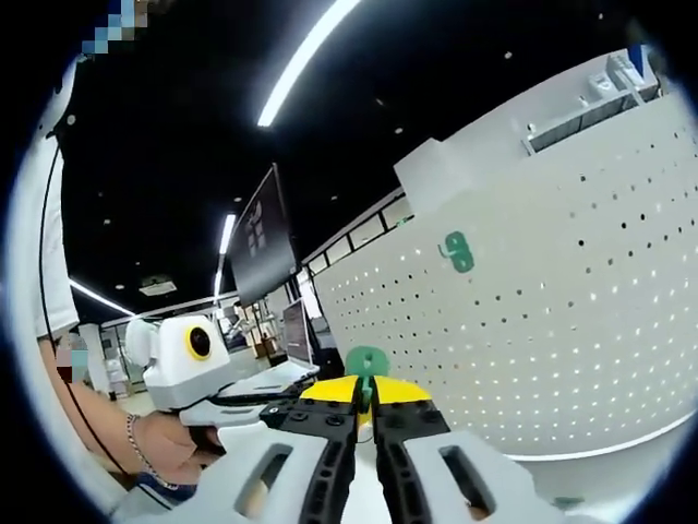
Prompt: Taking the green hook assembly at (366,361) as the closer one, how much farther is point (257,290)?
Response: Approximately 693 mm.

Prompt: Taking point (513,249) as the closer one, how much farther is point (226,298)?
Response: Approximately 4648 mm.

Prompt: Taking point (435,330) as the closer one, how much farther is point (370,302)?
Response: Approximately 84 mm.

